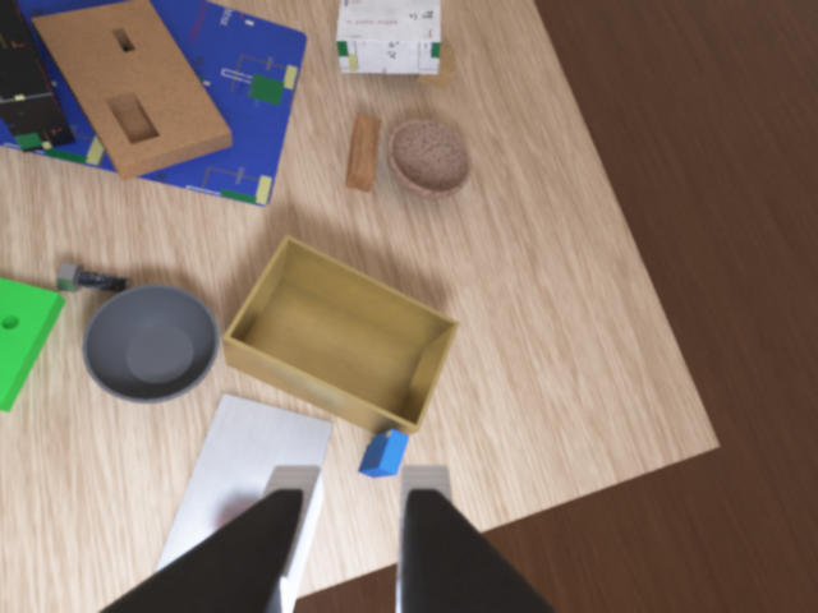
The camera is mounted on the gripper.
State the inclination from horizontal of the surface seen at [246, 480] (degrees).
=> 0°
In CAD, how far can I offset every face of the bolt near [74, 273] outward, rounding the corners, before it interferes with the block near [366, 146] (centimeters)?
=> 24.5cm
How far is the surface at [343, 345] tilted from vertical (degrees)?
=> 90°
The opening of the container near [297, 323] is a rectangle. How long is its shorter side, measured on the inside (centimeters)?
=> 10.1cm
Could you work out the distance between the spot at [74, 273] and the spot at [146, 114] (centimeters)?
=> 18.7cm
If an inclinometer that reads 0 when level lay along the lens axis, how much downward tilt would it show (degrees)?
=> 63°
